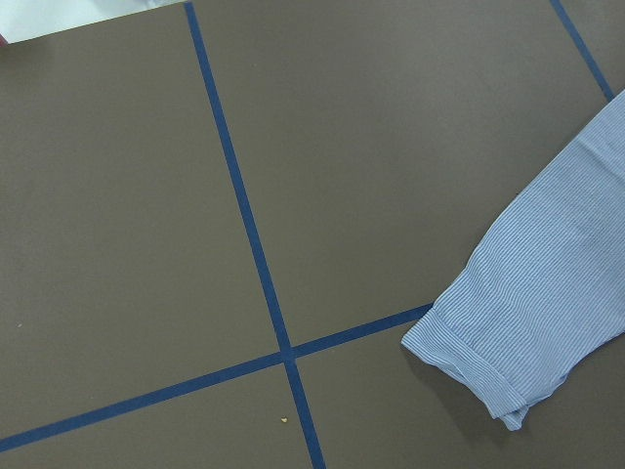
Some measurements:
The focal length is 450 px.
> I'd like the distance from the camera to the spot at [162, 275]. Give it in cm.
I'd estimate 41.2 centimetres.
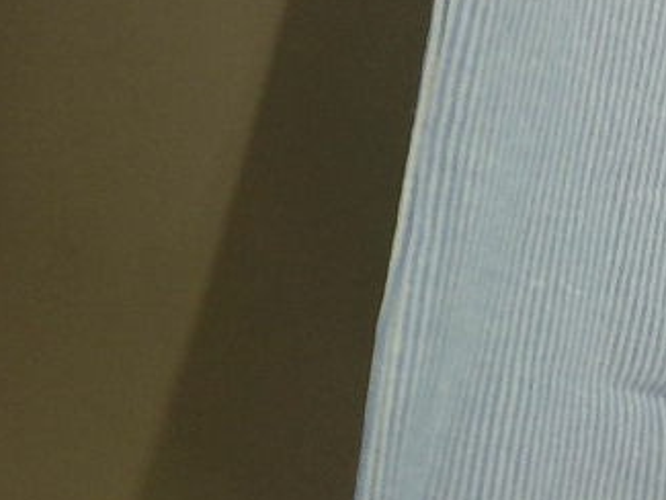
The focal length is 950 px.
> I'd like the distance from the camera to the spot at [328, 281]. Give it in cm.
I'd estimate 20.6 centimetres.
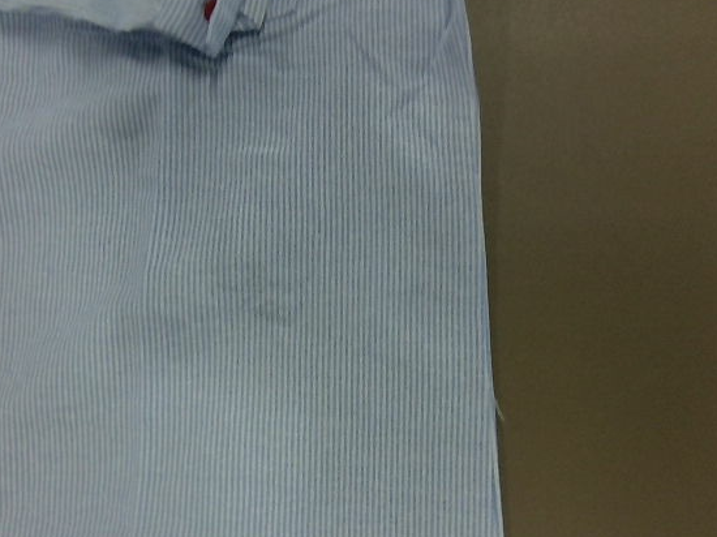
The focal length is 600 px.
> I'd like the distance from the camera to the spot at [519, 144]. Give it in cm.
I'd estimate 26.3 centimetres.
